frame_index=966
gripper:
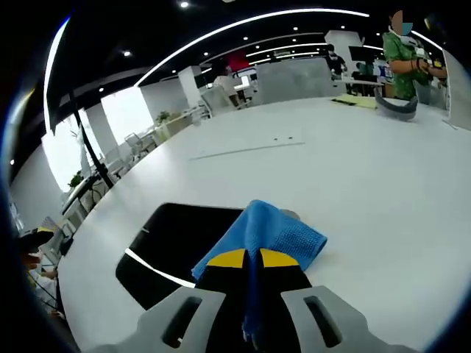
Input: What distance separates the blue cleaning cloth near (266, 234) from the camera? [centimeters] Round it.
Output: Close to 12 cm.
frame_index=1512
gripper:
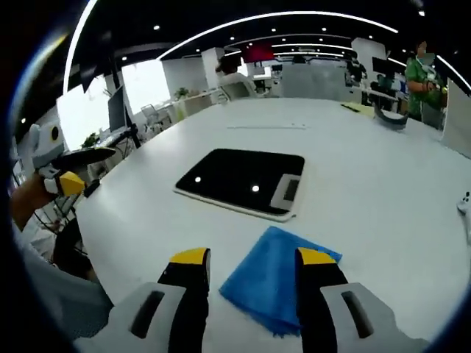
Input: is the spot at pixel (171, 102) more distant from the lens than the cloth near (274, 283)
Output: yep
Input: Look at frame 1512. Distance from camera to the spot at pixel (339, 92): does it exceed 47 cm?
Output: yep
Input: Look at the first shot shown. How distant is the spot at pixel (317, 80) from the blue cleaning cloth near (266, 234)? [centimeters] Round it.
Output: My estimate is 92 cm.
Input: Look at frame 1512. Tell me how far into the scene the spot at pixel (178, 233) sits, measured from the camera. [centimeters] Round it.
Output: 21 cm, roughly.
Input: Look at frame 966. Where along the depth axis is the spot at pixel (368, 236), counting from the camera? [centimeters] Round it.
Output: The camera is 10 cm from the spot at pixel (368, 236).
